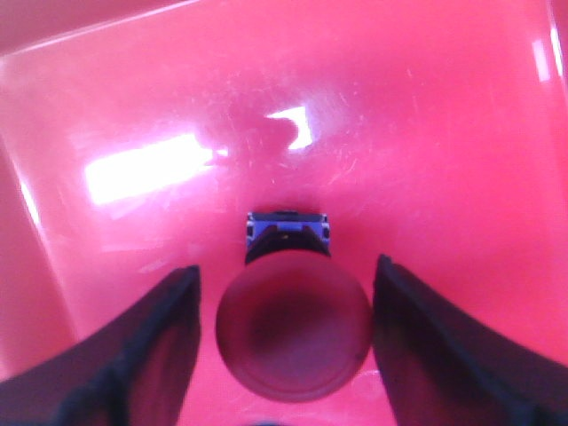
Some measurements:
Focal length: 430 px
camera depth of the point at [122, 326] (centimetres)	8.6
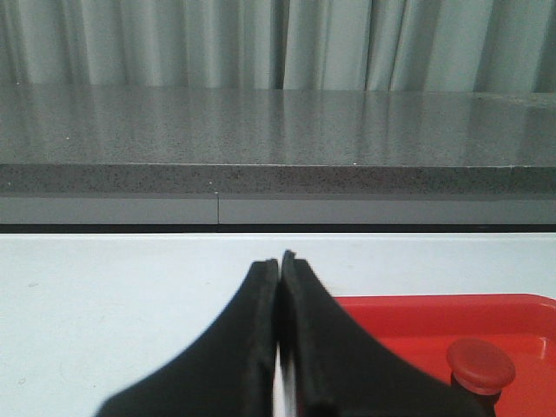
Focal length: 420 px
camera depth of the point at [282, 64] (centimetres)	111.4
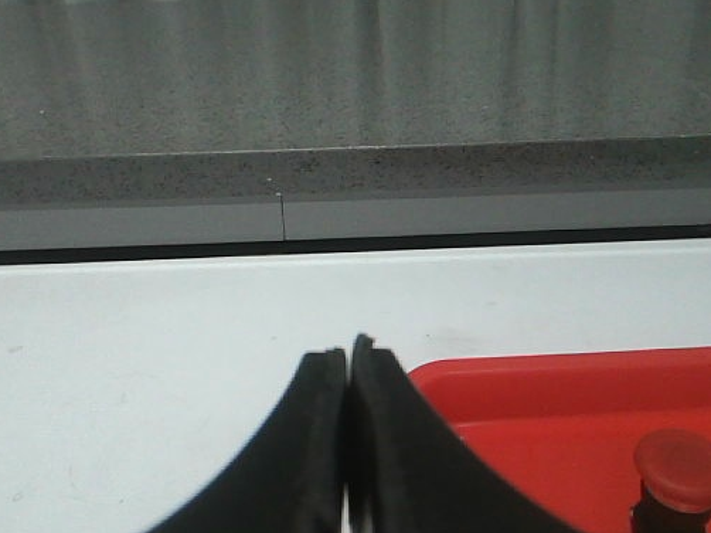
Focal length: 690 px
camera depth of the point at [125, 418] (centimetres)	43.3
